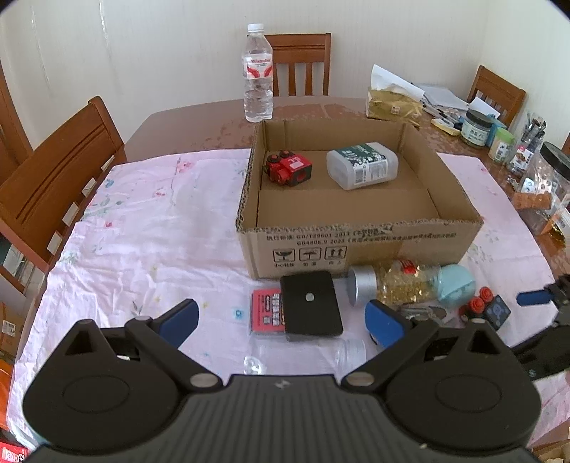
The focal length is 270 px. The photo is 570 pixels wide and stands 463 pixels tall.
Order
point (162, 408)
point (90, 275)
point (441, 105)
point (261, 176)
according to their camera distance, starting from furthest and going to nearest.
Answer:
point (441, 105) > point (261, 176) > point (90, 275) > point (162, 408)

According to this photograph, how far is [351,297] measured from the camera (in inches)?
9.83

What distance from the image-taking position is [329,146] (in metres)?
0.423

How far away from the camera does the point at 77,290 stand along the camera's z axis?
264mm

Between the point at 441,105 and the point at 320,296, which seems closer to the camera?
the point at 320,296

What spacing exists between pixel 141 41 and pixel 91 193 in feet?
3.559

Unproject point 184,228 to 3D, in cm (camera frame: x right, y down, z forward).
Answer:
(-12.7, -1.4, 32.8)

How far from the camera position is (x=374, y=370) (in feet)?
0.206

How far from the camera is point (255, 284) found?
276mm

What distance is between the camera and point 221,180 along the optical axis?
0.395m

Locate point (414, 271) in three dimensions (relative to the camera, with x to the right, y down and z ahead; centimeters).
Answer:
(12.5, 3.0, 22.7)

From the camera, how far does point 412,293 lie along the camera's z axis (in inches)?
9.10

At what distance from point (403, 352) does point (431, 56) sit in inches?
63.30

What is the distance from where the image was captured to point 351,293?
9.78 inches

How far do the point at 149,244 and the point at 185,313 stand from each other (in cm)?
22.6

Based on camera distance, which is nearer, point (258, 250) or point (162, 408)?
point (162, 408)

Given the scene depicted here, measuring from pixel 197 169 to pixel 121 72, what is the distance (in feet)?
3.959

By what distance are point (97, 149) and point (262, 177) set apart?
1.416 ft

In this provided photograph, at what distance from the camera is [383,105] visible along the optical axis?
517 mm

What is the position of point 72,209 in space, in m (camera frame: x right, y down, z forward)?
(-0.447, -0.063, 0.434)

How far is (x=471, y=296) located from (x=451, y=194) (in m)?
0.127

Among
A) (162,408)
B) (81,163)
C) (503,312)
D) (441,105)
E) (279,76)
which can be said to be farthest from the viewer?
(279,76)

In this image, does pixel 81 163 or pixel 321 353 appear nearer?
pixel 321 353
